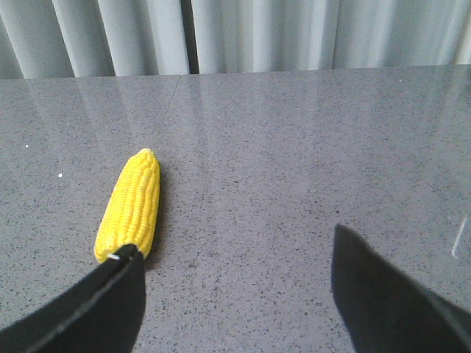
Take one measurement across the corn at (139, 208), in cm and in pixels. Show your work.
True span ≈ 5.1 cm
Endpoints: (108, 201), (157, 213)
Apparent span = sqrt((157 - 108)^2 + (213 - 201)^2) = 50 px
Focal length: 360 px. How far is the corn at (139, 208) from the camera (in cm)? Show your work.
Distance from the camera = focal length * true span / apparent span = 360 * 5.1 / 50 = 36.7 cm
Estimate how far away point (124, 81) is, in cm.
72.2
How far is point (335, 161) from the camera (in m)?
0.474
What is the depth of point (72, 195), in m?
0.439
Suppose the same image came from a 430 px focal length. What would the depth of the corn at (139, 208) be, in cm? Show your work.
Distance from the camera = focal length * true span / apparent span = 430 * 5.1 / 50 = 43.9 cm
